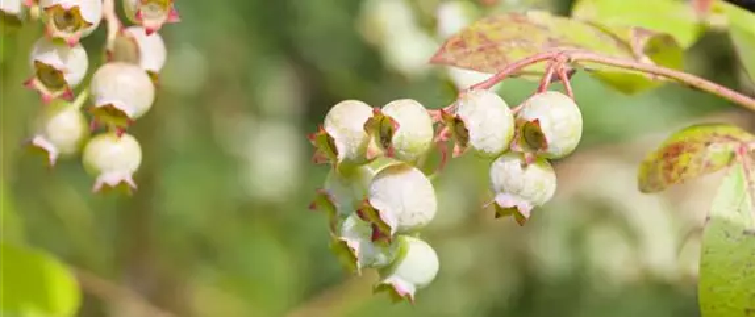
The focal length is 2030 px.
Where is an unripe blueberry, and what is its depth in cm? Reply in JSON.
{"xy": [347, 190], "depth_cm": 29.1}
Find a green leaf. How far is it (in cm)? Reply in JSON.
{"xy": [551, 37], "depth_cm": 31.7}
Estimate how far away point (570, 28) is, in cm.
32.0
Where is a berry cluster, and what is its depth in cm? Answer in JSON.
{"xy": [407, 195], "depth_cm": 27.7}
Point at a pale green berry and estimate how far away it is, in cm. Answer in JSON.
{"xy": [400, 200], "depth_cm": 27.6}
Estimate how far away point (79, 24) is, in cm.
28.7
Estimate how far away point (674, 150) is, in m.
0.309
